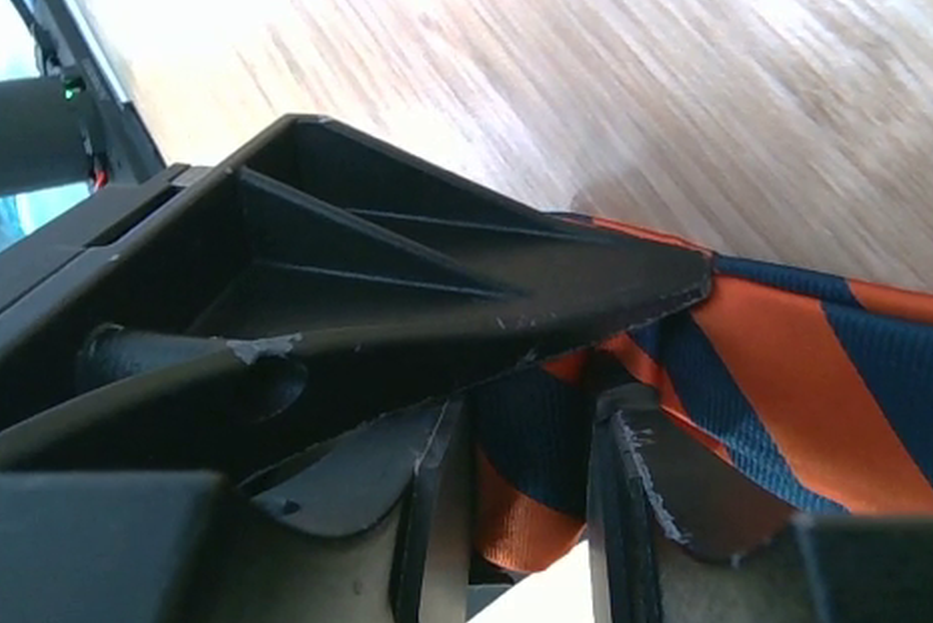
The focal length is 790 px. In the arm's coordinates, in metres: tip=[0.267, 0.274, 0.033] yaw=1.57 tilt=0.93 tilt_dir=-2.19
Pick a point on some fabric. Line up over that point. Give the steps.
Fabric: pixel (863, 397)
Going straight down, the gripper lands at: (623, 321)
Gap right in the picture ≈ 0.056 m
Gap up in the picture ≈ 0.010 m, after correcting for the viewing angle (in raw pixels, the point is below the landing spot)
Picture right, in the arm's axes = (cos(yaw), sin(yaw)) = (cos(1.57), sin(1.57)) = (0.001, 1.000)
Picture up, in the arm's axes = (-sin(yaw), cos(yaw)) = (-1.000, 0.001)
Move = gap right × picture right + gap up × picture up = 0.056 × (0.001, 1.000) + 0.010 × (-1.000, 0.001) = (-0.010, 0.056) m
Goal = tip + move = (0.267, 0.274) + (-0.010, 0.056) = (0.257, 0.330) m
Distance to move = √((-0.010)² + 0.056²) = 0.057 m
Lined up before the move (within 0.02 m)? 0.057 ≥ 0.02, so no
